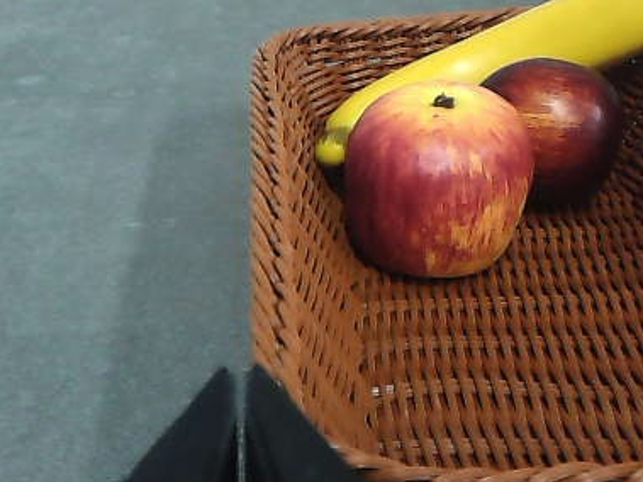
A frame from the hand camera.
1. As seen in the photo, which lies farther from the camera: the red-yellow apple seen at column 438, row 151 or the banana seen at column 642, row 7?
I think the banana.
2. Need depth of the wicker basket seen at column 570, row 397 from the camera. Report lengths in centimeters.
Estimated at 25.4 centimeters.
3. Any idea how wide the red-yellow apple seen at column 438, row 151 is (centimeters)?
I'd estimate 6.8 centimeters.
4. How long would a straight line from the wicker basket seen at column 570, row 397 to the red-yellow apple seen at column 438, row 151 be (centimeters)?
It's about 9.2 centimeters.
